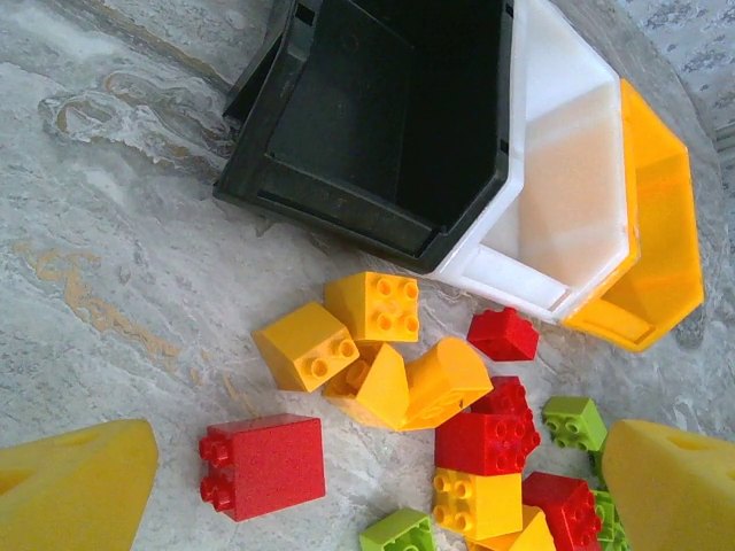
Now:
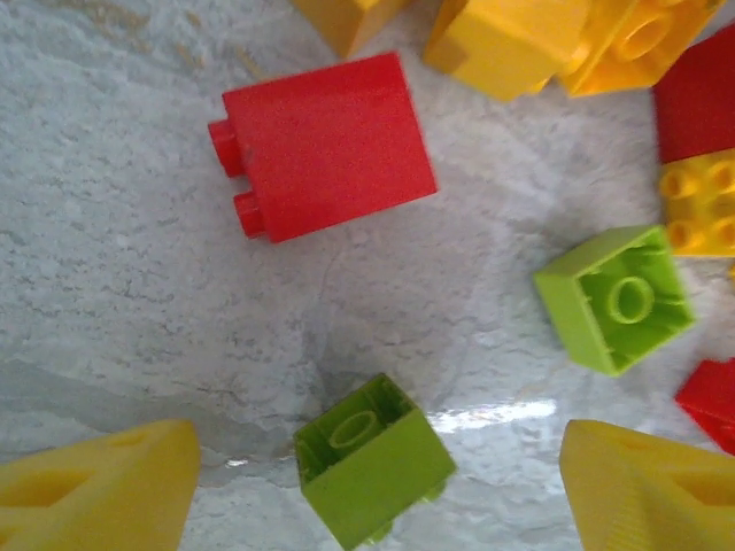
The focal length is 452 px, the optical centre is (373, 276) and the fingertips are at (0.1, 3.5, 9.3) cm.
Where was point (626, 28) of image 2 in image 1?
[424, 413]
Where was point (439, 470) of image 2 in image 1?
out of view
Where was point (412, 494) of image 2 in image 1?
out of view
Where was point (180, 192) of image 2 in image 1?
[164, 461]
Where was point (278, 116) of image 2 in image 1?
[256, 450]
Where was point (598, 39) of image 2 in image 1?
[411, 415]
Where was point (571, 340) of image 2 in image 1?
out of view
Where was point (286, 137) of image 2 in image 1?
[257, 465]
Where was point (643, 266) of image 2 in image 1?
[419, 536]
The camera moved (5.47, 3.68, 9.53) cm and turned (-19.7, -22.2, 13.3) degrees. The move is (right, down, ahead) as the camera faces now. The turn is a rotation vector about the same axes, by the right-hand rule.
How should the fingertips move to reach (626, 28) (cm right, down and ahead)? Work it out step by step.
Match in image 1: (424, 413)
Lens distortion: small
Without the rotation = (424, 413) rotated by (19.7, 22.2, -13.3) degrees = (630, 222)
Disparity in y = 222 − 28 = 194 px
Pixels from centre = 222 − 276 = -54 px
Depth = (focal length × move down − pixels from centre × move ahead) / disparity = (452 × 3.68 − (-54) × 9.53) / 194 = (1663.36 − (-514.62)) / 194 = 2177.98 / 194 = 11.2 cm
Right of the camera = (x − centre x) × depth / focal length = (626 − 373) × 11.2 / 452 = 6.3 cm
Down from the camera = (y − centre y) × depth / focal length = (28 − 276) × 11.2 / 452 = -6.1 cm
From the fingertips = (right, down, depth) − fingertips = (6.3, -6.1, 11.2) − (0.1, 3.5, 9.3) = (6.2, -9.6, 1.9) cm
Between the fingers? no
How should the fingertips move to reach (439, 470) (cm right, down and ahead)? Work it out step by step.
Match in image 1: out of view, so can't triangulate
Depth by eye ≈ 10.1 cm
Right of the camera = (x − centre x) × depth / focal length = (439 − 373) × 10.1 / 452 = 1.5 cm
Down from the camera = (y − centre y) × depth / focal length = (470 − 276) × 10.1 / 452 = 4.3 cm
From the fingertips = (right, down, depth) − fingertips = (1.5, 4.3, 10.1) − (0.1, 3.5, 9.3) = (1.4, 0.8, 0.8) cm
Between the fingers? maybe
